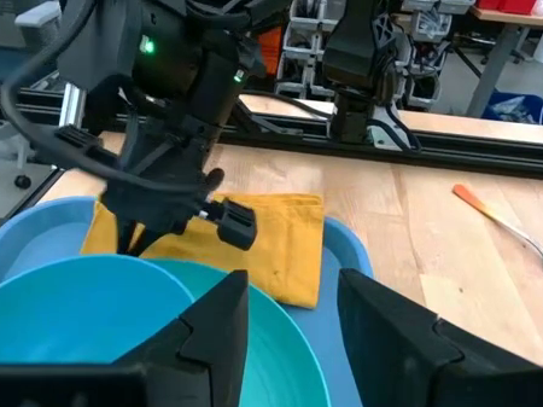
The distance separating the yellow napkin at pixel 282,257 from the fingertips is 0.258 metres.
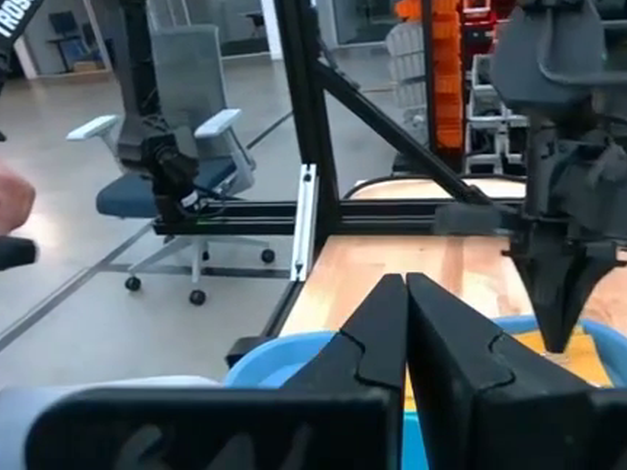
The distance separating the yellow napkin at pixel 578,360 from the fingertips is 0.338 metres.
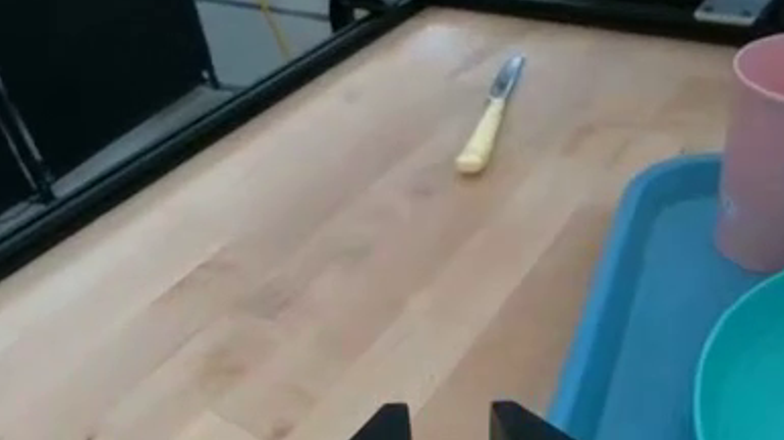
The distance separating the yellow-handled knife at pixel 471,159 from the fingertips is 0.385 metres.
